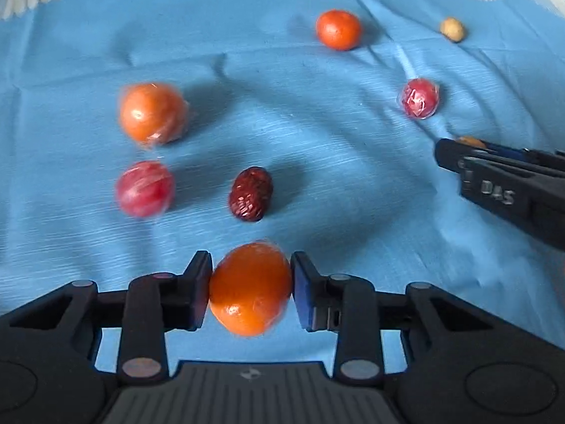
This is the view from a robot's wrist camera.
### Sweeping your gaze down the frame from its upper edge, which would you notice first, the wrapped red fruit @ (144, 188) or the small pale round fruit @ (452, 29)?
the small pale round fruit

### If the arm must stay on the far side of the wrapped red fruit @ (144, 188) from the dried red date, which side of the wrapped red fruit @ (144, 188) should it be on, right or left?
left

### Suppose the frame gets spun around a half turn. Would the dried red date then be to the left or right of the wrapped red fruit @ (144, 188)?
left

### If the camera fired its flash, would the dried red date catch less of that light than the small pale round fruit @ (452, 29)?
no

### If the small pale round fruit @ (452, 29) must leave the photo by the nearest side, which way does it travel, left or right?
right

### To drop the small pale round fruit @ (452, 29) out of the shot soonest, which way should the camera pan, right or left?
left

